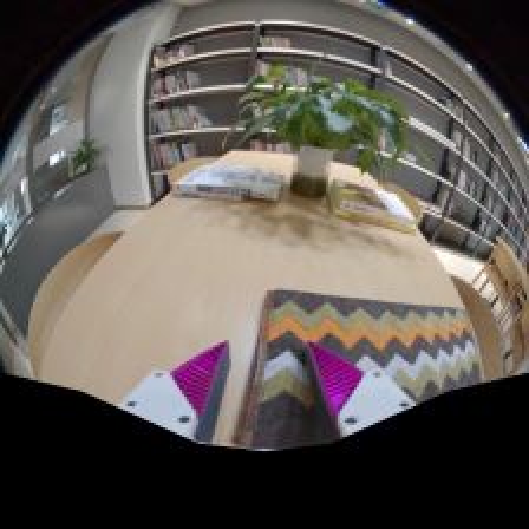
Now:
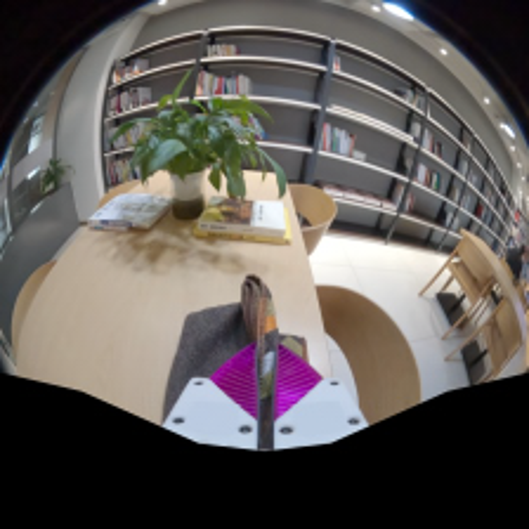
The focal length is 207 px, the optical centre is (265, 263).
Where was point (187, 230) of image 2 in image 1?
[322, 208]
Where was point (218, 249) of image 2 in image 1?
[365, 231]
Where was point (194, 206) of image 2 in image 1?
[320, 185]
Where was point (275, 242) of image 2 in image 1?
[404, 230]
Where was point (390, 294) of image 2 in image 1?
hidden
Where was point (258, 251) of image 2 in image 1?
[398, 237]
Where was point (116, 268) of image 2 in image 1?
[254, 240]
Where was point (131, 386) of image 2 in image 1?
hidden
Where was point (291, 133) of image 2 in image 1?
hidden
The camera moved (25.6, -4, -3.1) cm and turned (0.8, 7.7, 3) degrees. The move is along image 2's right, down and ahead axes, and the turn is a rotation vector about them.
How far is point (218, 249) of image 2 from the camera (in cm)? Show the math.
In image 1: (365, 231)
Lens distortion: too large to triangulate
Estimated depth: about 45.0 cm
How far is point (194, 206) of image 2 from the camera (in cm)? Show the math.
In image 1: (320, 185)
Lens distortion: too large to triangulate
Estimated depth: about 52.1 cm
